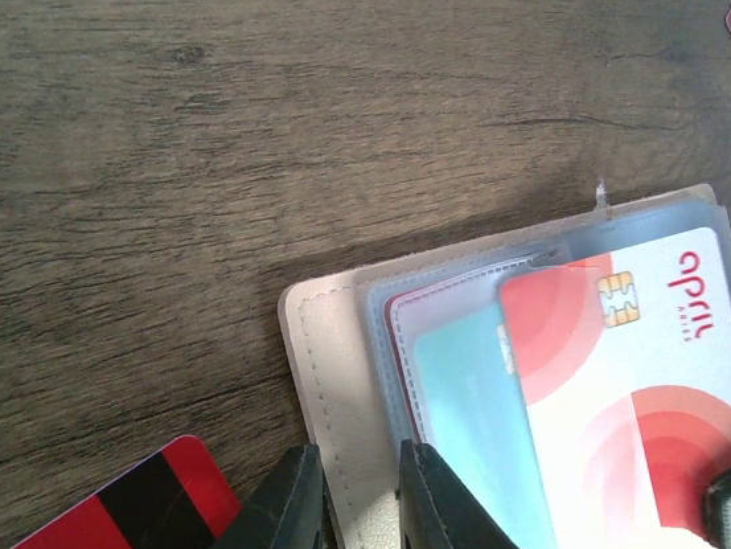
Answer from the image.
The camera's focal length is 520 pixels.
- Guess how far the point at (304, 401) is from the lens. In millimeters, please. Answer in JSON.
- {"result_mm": 95}
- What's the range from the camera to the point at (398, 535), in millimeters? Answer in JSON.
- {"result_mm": 98}
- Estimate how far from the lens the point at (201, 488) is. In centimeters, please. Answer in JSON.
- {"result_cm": 8.7}
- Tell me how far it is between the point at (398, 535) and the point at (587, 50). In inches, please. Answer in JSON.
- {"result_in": 5.6}
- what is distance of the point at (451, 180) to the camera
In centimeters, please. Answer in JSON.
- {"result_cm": 12.4}
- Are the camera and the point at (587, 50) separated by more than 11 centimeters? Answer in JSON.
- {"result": true}
